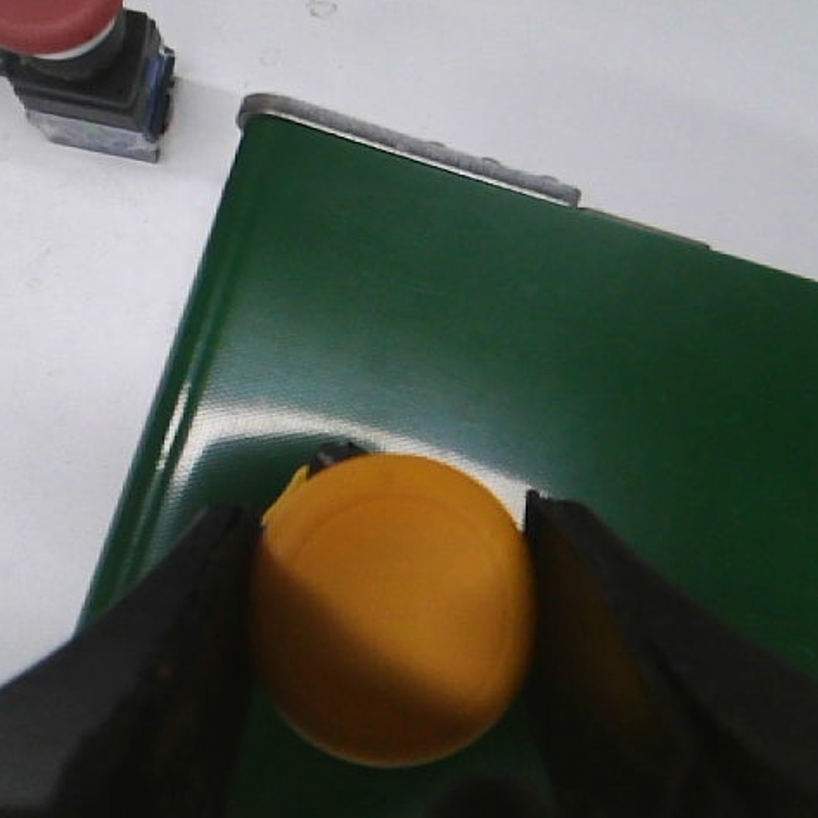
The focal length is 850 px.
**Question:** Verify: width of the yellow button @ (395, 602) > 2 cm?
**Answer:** Yep

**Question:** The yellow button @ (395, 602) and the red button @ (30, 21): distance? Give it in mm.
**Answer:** I get 152 mm.

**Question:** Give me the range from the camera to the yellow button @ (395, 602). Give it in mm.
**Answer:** 108 mm, roughly.

